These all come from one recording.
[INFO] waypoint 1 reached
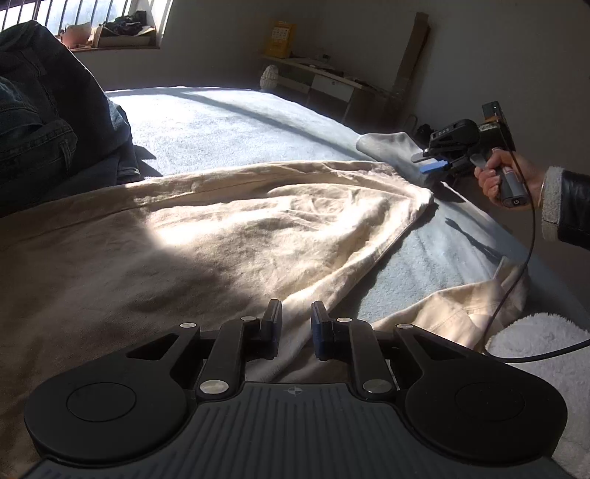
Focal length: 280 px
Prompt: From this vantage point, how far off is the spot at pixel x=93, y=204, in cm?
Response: 23.0 cm

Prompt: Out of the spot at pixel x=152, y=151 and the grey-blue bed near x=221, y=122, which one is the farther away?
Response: the grey-blue bed near x=221, y=122

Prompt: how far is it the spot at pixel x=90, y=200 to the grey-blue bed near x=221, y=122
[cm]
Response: 42.5 cm

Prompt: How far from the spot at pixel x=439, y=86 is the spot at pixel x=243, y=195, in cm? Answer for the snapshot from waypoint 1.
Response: 160.9 cm

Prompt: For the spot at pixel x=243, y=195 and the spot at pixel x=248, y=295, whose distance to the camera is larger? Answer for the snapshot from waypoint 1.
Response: the spot at pixel x=243, y=195

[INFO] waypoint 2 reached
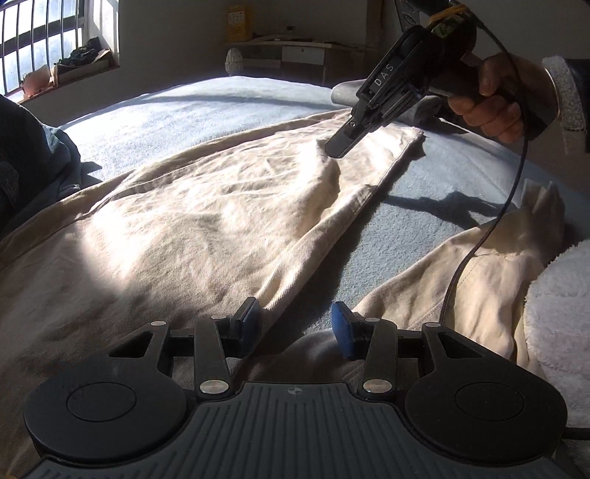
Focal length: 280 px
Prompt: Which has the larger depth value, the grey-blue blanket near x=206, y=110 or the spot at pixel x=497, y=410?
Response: the grey-blue blanket near x=206, y=110

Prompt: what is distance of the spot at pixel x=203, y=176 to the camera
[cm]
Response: 28.4 cm

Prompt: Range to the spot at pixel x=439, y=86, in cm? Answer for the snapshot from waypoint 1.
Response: 131.9 cm

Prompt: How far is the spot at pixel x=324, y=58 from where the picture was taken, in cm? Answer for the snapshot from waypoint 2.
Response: 119.6 cm

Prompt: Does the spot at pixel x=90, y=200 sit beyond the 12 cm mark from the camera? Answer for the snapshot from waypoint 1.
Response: yes

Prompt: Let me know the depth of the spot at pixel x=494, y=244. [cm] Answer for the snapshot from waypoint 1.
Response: 53.7 cm

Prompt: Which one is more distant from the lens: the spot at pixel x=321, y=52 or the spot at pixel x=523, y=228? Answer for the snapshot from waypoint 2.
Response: the spot at pixel x=321, y=52

